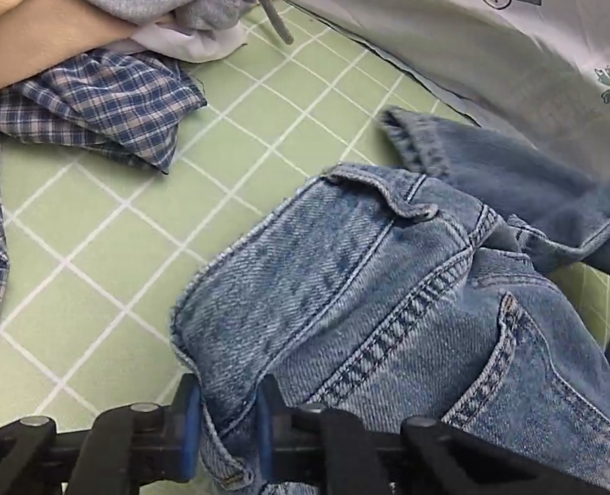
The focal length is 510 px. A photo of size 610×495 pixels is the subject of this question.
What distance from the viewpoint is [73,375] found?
7.78 inches

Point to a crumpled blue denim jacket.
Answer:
[398,290]

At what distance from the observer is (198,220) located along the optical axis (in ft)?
0.864

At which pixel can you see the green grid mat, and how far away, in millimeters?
[108, 249], 234 millimeters

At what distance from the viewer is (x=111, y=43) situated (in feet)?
0.797

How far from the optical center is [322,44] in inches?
15.62

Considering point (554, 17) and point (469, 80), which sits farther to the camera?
point (469, 80)

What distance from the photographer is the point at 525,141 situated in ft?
1.423

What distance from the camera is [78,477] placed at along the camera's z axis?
0.223 feet

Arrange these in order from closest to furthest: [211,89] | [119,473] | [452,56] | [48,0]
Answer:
[119,473] → [48,0] → [211,89] → [452,56]

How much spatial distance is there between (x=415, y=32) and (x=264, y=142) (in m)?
0.195

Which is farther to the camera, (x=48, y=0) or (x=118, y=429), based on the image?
(x=48, y=0)

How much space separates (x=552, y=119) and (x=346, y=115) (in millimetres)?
209

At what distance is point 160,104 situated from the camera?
247mm

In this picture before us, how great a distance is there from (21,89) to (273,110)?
0.165 meters

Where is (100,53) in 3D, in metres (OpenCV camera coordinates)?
(-0.106, -0.106, 0.240)

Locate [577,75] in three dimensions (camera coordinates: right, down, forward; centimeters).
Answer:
(23.1, -14.1, 35.8)

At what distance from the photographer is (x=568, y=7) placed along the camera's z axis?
331 millimetres

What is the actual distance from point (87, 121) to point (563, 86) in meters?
0.372
